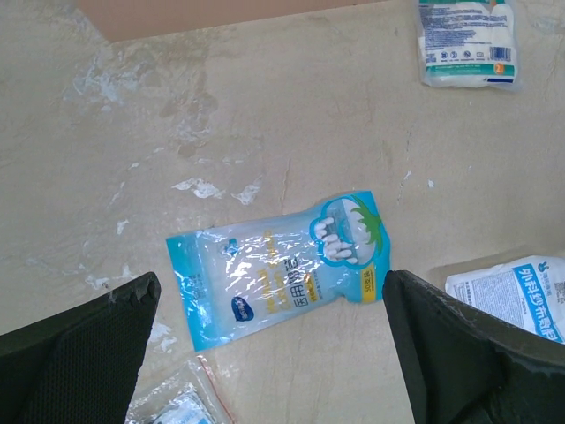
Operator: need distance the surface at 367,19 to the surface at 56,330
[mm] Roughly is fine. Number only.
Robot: 333
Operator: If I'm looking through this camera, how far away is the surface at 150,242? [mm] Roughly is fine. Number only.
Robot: 314
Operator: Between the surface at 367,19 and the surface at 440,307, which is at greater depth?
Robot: surface at 367,19
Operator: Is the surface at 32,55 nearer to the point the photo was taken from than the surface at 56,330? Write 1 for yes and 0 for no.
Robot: 0
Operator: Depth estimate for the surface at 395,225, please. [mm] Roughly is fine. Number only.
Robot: 320
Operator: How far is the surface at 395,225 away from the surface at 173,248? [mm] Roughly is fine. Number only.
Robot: 186
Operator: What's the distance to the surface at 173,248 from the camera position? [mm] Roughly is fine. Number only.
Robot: 311
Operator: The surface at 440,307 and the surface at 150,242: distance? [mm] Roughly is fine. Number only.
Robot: 259
